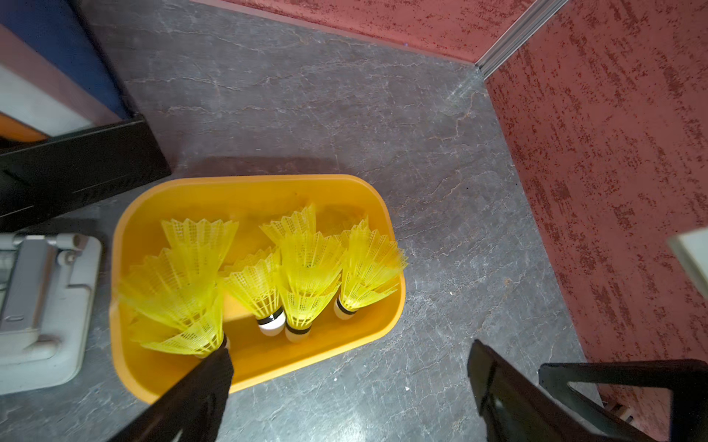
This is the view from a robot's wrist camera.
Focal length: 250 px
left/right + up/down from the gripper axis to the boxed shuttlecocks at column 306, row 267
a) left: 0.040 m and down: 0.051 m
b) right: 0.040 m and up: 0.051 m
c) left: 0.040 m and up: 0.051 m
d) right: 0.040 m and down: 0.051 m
a
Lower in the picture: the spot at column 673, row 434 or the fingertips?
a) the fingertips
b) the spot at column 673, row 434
b
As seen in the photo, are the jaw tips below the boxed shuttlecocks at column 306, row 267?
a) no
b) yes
b
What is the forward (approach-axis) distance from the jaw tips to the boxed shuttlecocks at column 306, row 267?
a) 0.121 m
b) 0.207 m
a
